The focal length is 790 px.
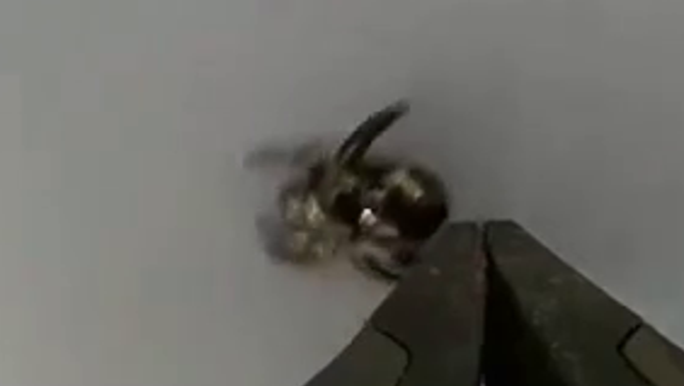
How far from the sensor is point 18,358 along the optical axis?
0.426ft

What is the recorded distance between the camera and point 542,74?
0.341 feet

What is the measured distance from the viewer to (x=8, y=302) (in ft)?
0.42

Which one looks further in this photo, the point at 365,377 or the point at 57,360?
the point at 57,360

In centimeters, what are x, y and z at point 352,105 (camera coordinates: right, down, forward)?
(0.2, -1.2, 11.0)

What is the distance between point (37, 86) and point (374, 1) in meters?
0.05

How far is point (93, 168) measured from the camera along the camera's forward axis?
0.397ft

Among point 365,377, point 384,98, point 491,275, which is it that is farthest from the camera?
point 384,98

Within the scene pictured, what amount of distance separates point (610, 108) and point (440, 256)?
32 millimetres

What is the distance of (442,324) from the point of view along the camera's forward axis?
7.5 cm

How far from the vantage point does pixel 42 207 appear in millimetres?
124

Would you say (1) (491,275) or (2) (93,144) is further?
(2) (93,144)

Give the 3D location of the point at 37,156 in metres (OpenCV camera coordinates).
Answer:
(-0.047, -0.006, 0.123)

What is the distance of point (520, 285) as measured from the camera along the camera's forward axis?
8.4 cm

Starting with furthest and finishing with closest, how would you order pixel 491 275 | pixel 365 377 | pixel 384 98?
pixel 384 98 → pixel 491 275 → pixel 365 377

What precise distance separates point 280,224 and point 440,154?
0.03 metres

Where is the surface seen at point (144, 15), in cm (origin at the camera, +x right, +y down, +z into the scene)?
(-2.9, -2.6, 11.5)

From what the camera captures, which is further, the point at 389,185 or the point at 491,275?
the point at 389,185

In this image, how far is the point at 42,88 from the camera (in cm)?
12.0

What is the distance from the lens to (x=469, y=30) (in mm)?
105

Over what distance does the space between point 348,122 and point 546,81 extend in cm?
2.8

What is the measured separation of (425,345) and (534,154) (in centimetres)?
4.4
